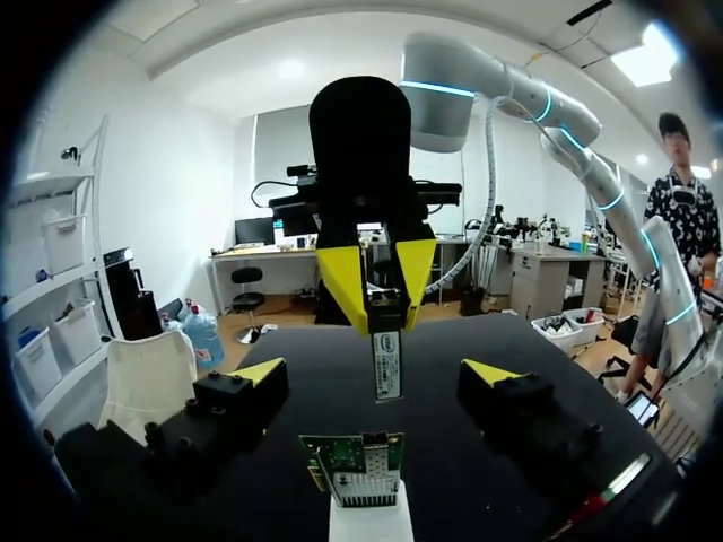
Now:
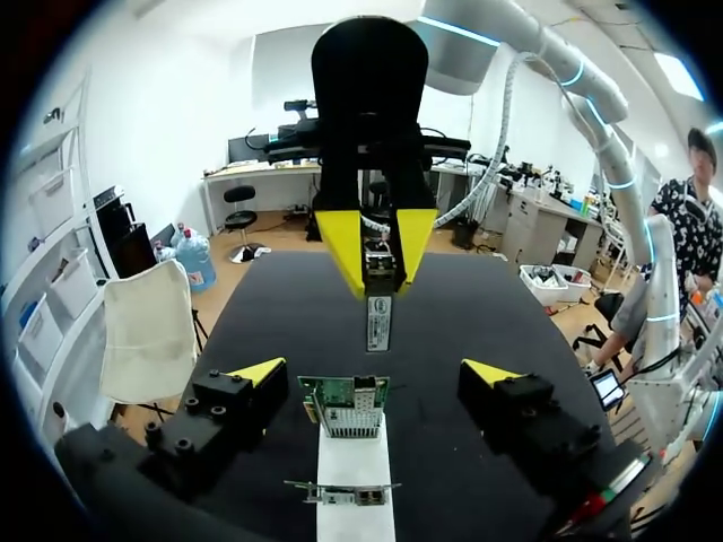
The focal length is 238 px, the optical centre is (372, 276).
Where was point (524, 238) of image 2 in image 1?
[531, 293]
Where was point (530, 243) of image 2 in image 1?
[537, 296]
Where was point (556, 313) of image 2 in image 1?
[574, 358]
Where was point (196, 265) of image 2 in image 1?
[203, 342]
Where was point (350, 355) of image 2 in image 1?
[362, 425]
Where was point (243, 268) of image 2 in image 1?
[251, 346]
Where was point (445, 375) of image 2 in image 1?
[467, 435]
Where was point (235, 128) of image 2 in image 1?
[239, 209]
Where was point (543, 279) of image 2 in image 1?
[556, 328]
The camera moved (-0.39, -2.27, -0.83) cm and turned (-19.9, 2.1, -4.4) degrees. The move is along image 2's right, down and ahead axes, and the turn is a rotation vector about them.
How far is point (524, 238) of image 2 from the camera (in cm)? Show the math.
Same point in image 1: (531, 293)
Lens distortion: too large to triangulate
Estimated depth ≈ 161.0 cm
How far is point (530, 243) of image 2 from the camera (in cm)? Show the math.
Same point in image 1: (537, 296)
Lens distortion: too large to triangulate
Estimated depth ≈ 157.6 cm
